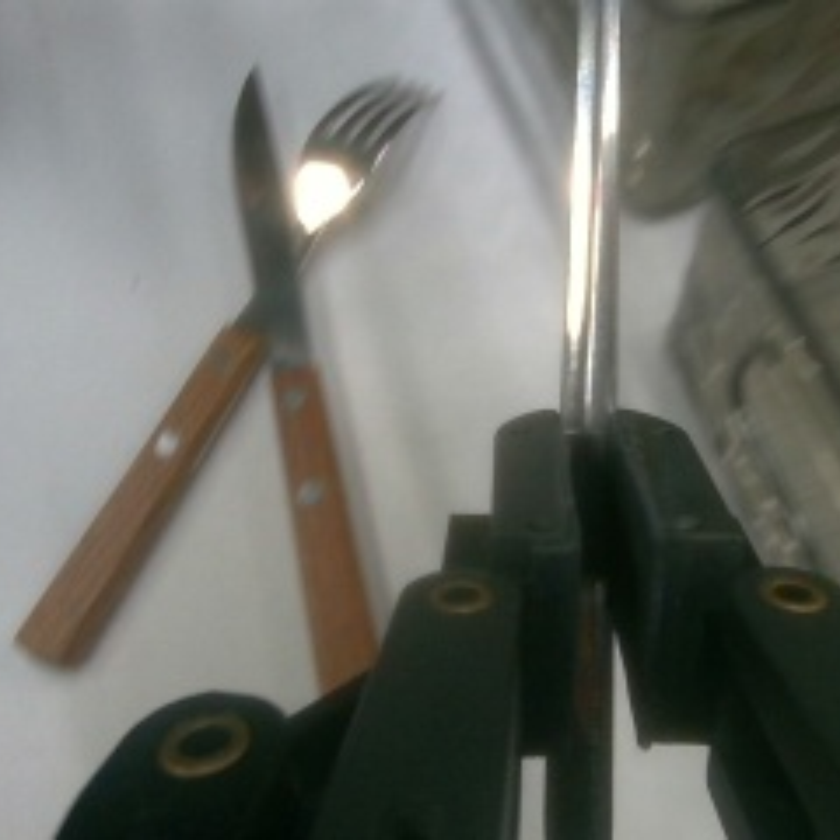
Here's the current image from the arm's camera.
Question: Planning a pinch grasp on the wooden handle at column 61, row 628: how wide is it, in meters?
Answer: 0.015 m, roughly.

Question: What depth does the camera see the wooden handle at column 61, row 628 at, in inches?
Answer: About 7.4 in from the camera.

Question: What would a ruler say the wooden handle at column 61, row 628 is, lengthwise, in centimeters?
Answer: About 9.7 cm.

